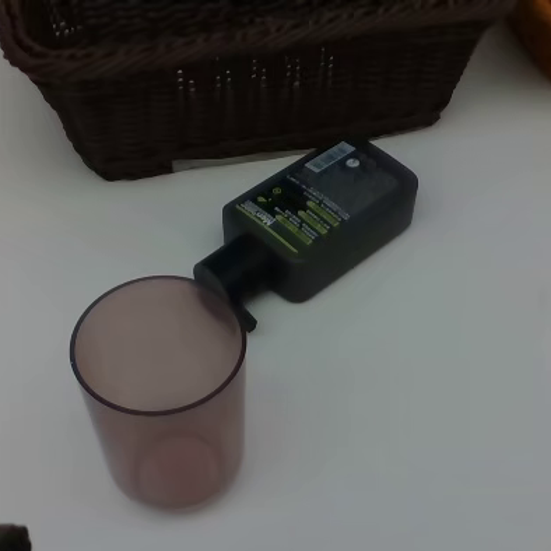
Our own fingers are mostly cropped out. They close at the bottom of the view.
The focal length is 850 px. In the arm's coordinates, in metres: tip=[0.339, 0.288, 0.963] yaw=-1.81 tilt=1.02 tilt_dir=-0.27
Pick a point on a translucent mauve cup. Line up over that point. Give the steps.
Translucent mauve cup: pixel (160, 393)
Going straight down, the gripper lands: below the image
Gap right in the image ≈ -0.043 m
Gap up in the image ≈ 0.159 m
Image right, in the arm's axes = (cos(yaw), sin(yaw)) = (cos(-1.81), sin(-1.81)) = (-0.237, -0.972)
Image up, in the arm's axes = (-sin(yaw), cos(yaw)) = (0.972, -0.237)
Move = gap right * image right + gap up * image up = -0.043 * (-0.237, -0.972) + 0.159 * (0.972, -0.237) = (0.165, 0.004) m
New position = tip + move = (0.339, 0.288) + (0.165, 0.004) = (0.504, 0.292) m
Distance to move = sqrt(0.165^2 + 0.004^2) = 0.165 m
Lined up already (within 0.02 m)? 0.165 >= 0.02, so no
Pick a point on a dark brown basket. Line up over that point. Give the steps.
Dark brown basket: pixel (238, 98)
Going straight down, the gripper lands: below the image
Gap right in the image ≈ -0.009 m
Gap up in the image ≈ 0.355 m
Image right, in the arm's axes = (cos(yaw), sin(yaw)) = (cos(-1.81), sin(-1.81)) = (-0.237, -0.972)
Image up, in the arm's axes = (-sin(yaw), cos(yaw)) = (0.972, -0.237)
Move = gap right * image right + gap up * image up = -0.009 * (-0.237, -0.972) + 0.355 * (0.972, -0.237) = (0.347, -0.075) m
New position = tip + move = (0.339, 0.288) + (0.347, -0.075) = (0.686, 0.213) m
Distance to move = sqrt(0.347^2 + (-0.075)^2) = 0.355 m
Lined up already (within 0.02 m)? 0.355 >= 0.02, so no
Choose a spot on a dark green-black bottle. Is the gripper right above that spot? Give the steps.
Dark green-black bottle: pixel (313, 218)
Going straight down, the gripper lands: below the image
Gap right in the image ≈ 0.032 m
Gap up in the image ≈ 0.270 m
Image right, in the arm's axes = (cos(yaw), sin(yaw)) = (cos(-1.81), sin(-1.81)) = (-0.237, -0.972)
Image up, in the arm's axes = (-sin(yaw), cos(yaw)) = (0.972, -0.237)
Move = gap right * image right + gap up * image up = 0.032 * (-0.237, -0.972) + 0.270 * (0.972, -0.237) = (0.255, -0.095) m
New position = tip + move = (0.339, 0.288) + (0.255, -0.095) = (0.594, 0.193) m
Distance to move = sqrt(0.255^2 + (-0.095)^2) = 0.272 m
Lined up (within 0.02 m)? 0.272 >= 0.02, so no
